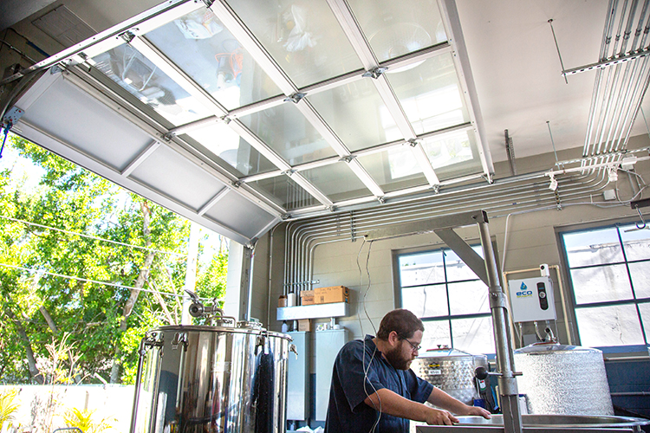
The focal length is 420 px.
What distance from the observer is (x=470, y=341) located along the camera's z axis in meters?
5.55

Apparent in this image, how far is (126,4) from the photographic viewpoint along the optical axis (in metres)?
3.25

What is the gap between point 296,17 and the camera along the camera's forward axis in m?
2.95

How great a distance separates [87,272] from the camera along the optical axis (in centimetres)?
1204

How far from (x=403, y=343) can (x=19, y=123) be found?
10.6ft

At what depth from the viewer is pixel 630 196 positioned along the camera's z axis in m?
5.18

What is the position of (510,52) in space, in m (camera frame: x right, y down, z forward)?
(1.82, -1.61, 4.14)

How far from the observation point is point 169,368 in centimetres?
312

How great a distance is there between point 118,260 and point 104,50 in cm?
1108

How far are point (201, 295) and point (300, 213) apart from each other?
34.2ft

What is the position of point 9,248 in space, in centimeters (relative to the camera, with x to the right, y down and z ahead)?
(-825, 85, 1107)

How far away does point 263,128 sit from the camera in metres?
4.15

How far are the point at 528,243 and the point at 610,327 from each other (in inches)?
51.1

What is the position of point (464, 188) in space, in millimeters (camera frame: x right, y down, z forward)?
(1813, -365, 5473)

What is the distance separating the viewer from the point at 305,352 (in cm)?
607

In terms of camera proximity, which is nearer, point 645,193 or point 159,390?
point 159,390

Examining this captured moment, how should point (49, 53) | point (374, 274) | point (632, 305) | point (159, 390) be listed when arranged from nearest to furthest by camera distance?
point (159, 390), point (49, 53), point (632, 305), point (374, 274)

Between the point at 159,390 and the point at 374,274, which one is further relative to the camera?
the point at 374,274

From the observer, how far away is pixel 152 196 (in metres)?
4.40

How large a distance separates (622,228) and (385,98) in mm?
3727

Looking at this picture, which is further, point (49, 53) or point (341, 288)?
point (341, 288)

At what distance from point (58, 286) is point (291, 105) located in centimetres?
1152

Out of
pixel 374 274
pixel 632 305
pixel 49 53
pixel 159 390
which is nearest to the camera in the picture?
pixel 159 390
